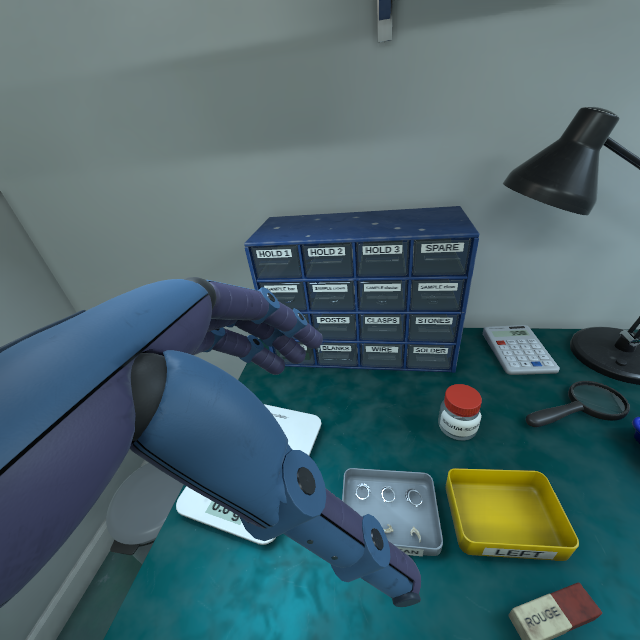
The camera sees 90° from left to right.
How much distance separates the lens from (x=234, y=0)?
21.34 inches

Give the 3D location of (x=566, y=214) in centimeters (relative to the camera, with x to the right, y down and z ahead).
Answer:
(49.6, -21.2, 64.2)

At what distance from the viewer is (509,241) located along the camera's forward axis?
68.9 centimetres

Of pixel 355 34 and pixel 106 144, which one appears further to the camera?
pixel 106 144

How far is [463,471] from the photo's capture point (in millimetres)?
460

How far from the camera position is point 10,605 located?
0.85m

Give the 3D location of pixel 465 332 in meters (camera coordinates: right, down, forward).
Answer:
(0.354, 0.030, 0.776)

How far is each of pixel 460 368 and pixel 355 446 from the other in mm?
293

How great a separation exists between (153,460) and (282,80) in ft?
2.31

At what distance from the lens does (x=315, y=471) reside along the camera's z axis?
108 millimetres

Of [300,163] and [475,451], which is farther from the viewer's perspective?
[300,163]

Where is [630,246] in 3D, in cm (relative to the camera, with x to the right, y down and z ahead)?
(63.8, -15.1, 65.6)

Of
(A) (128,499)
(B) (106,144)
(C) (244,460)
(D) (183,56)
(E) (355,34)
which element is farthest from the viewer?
(A) (128,499)

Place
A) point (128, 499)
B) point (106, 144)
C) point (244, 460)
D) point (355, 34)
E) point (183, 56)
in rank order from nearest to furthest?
point (244, 460) → point (355, 34) → point (183, 56) → point (106, 144) → point (128, 499)

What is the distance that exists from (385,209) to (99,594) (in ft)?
4.81

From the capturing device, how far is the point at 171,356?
8.4 cm

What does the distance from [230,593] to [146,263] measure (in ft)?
2.56

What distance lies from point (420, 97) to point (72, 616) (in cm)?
169.2

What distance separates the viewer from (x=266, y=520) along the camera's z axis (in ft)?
0.30

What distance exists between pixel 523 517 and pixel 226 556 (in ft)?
1.33

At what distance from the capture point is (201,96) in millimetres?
630

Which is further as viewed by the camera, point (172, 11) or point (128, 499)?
point (128, 499)

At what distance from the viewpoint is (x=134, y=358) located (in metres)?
0.08
